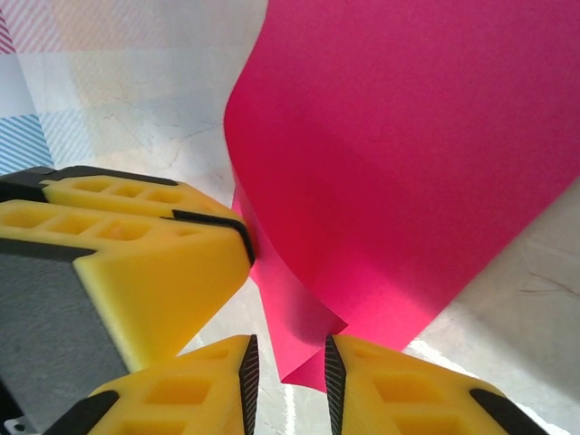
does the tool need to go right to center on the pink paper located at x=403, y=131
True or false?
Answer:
True
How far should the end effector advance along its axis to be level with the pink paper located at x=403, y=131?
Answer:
Around 2.2 centimetres
